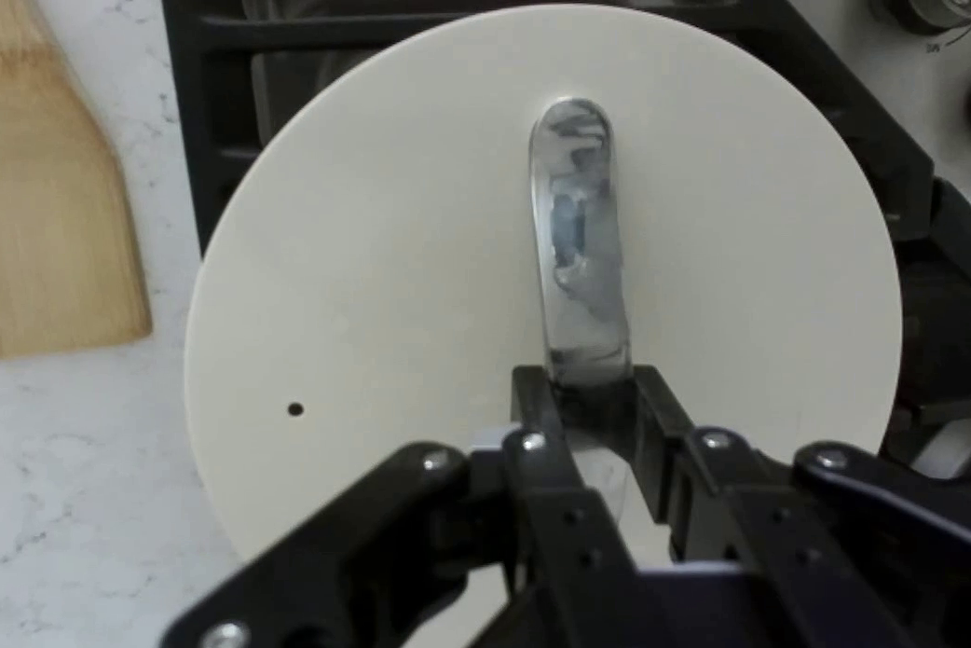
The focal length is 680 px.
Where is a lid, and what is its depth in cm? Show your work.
Position in the image: (434, 298)
Opposite edges: (190, 315), (874, 198)
Apparent size = sqrt((874 - 190)^2 + (315 - 198)^2) = 694 px
True size ≈ 17.4 cm
Distance from the camera = focal length * true size / apparent size = 680 * 17.4 / 694 = 17.0 cm
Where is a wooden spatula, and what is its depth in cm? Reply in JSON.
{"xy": [34, 205], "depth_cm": 22.8}
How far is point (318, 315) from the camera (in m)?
0.173
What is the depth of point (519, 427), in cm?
13.4
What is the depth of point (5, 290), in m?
0.234
